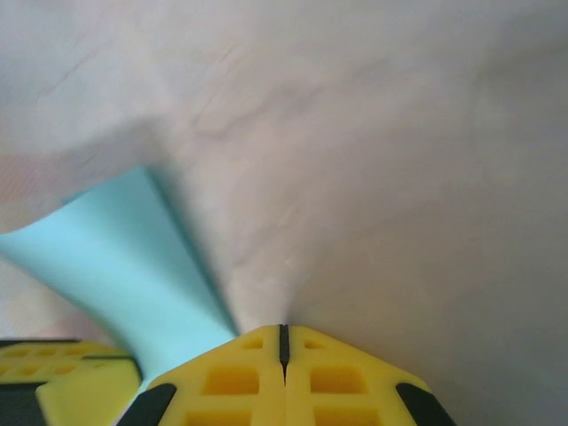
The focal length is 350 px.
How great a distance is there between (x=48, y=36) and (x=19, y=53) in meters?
0.03

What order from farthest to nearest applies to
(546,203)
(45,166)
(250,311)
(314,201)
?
1. (45,166)
2. (250,311)
3. (314,201)
4. (546,203)

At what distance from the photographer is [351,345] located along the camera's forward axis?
0.08 meters

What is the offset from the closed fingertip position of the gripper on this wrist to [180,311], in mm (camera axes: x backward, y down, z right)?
(-31, -1, -37)

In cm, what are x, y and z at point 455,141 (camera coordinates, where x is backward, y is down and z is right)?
(-5.7, -1.2, 2.9)

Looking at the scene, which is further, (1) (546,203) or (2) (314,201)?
(2) (314,201)

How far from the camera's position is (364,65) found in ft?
0.20

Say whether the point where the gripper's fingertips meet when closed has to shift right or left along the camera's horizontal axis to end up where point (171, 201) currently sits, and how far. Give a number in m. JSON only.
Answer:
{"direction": "left", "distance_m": 0.035}

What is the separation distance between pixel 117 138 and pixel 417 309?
105 mm

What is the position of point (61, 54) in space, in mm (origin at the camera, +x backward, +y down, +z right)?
(-123, -57, -78)

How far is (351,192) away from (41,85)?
0.453 feet

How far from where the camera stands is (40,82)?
13.9 cm

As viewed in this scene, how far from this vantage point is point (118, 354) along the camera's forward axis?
6.40 inches

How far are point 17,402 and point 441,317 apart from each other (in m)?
0.15

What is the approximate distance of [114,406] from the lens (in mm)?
148

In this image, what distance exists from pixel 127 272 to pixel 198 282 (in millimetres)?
36

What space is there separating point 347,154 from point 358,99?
1.1cm

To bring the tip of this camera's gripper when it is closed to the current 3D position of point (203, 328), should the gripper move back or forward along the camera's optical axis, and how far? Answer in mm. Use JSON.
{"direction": "forward", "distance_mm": 26}

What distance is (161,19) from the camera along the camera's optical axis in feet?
0.29

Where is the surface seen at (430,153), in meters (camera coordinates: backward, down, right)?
(-0.060, -0.011, 0.026)

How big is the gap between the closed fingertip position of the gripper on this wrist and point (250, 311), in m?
0.01

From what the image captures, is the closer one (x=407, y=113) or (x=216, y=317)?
(x=407, y=113)

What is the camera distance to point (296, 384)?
63 millimetres

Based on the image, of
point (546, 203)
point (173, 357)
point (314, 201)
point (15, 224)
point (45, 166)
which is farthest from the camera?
point (15, 224)

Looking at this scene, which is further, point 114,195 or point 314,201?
point 114,195

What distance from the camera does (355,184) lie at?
7.0 cm

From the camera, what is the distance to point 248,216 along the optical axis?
0.09 meters
